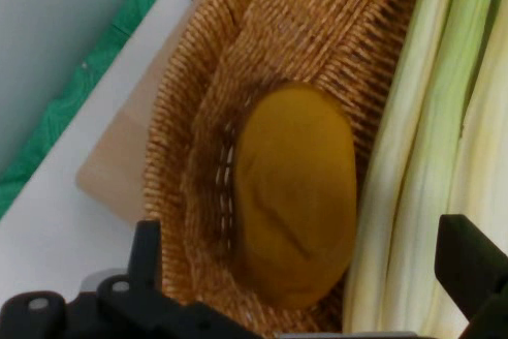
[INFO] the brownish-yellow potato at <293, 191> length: 0.091 meters
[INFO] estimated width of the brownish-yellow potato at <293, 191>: 0.046 meters
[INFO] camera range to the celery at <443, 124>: 0.246 meters
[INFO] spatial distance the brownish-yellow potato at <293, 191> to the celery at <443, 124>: 0.065 meters
